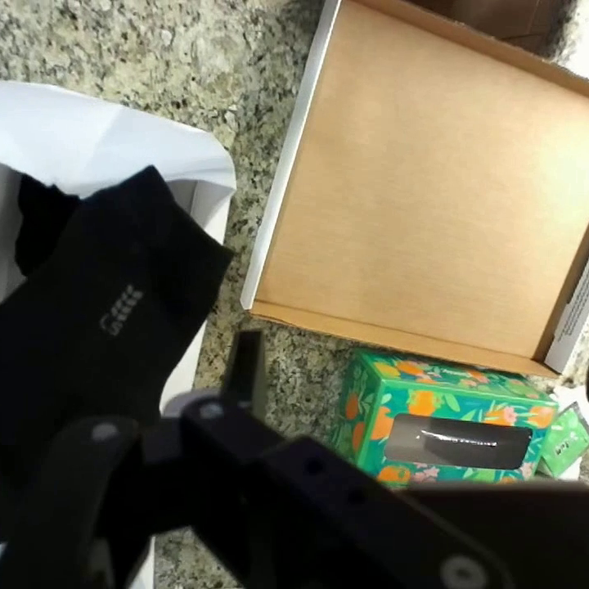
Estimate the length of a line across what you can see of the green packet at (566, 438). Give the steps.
Actual span ≈ 8.8 cm
Endpoints: (539, 471), (583, 418)
Span in the image = √((583 − 539)² + (471 − 418)²) = 69 px
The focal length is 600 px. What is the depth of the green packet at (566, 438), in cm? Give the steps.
Distance from the camera = focal length × actual span / span in the image = 600 × 8.8 / 69 = 76.5 cm
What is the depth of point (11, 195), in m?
0.468
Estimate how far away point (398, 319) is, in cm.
69.0
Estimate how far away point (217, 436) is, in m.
0.108
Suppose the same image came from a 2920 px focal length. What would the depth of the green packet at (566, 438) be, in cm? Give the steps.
Distance from the camera = focal length × actual span / span in the image = 2920 × 8.8 / 69 = 372.4 cm
